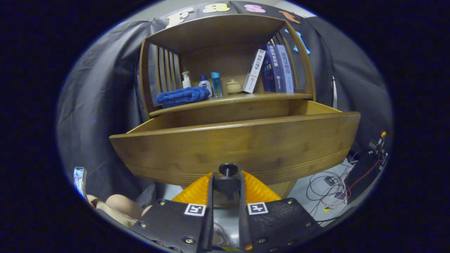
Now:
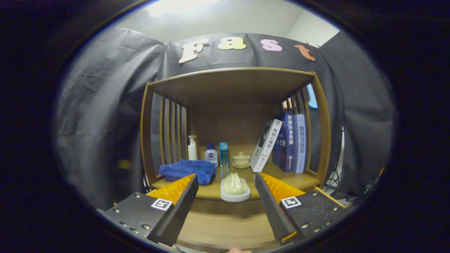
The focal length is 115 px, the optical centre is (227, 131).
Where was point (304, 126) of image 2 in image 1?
[286, 53]
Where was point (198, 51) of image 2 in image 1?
[184, 17]
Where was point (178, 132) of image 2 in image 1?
[172, 73]
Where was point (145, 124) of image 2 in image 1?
[145, 62]
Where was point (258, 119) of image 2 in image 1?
[245, 56]
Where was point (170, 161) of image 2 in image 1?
[166, 91]
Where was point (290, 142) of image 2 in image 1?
[275, 65]
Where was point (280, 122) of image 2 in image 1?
[264, 51]
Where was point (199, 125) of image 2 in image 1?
[191, 66]
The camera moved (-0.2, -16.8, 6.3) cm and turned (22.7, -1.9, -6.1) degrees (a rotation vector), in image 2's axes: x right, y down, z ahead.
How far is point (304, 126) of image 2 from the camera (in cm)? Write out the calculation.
In image 1: (286, 53)
Lens distortion: too large to triangulate
Estimated depth ≈ 34.7 cm
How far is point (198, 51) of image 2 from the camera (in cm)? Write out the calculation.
In image 1: (184, 17)
Lens distortion: too large to triangulate
Estimated depth ≈ 70.4 cm
